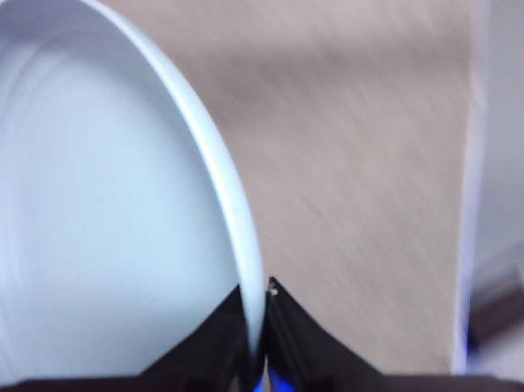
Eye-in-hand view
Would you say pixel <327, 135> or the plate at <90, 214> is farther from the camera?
pixel <327, 135>
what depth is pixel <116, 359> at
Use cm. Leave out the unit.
17.5
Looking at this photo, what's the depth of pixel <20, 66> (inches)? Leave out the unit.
7.0
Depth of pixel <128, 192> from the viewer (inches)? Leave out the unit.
6.4
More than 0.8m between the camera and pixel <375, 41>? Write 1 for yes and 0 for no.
0
